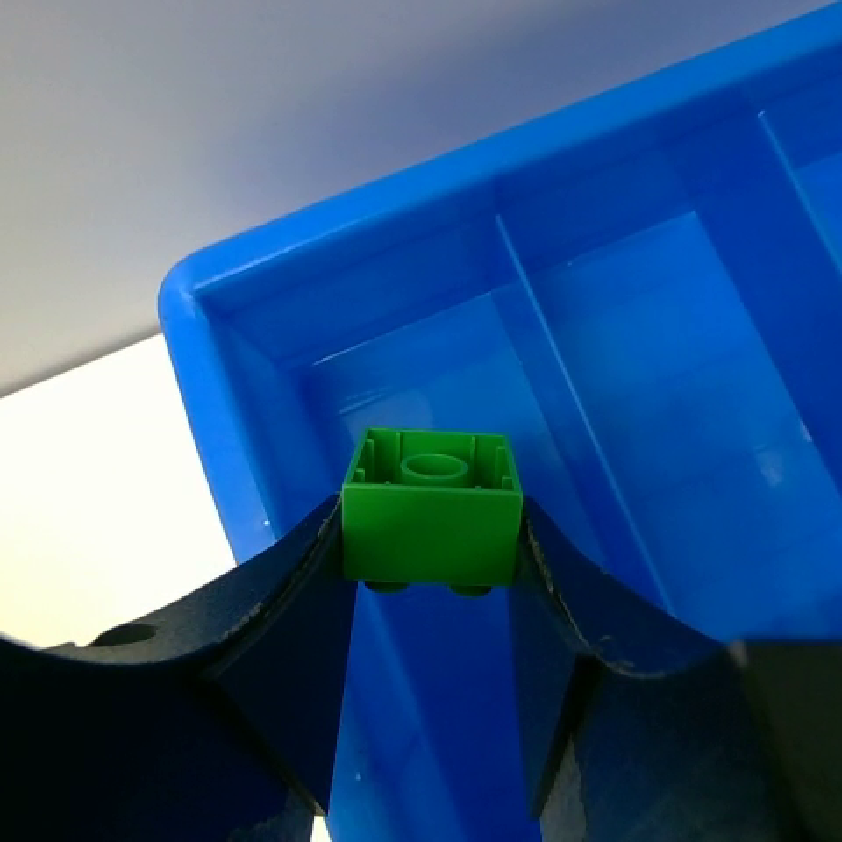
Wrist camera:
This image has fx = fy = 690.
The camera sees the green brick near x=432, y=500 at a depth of 12.2cm.
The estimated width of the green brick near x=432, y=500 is 3.2cm.
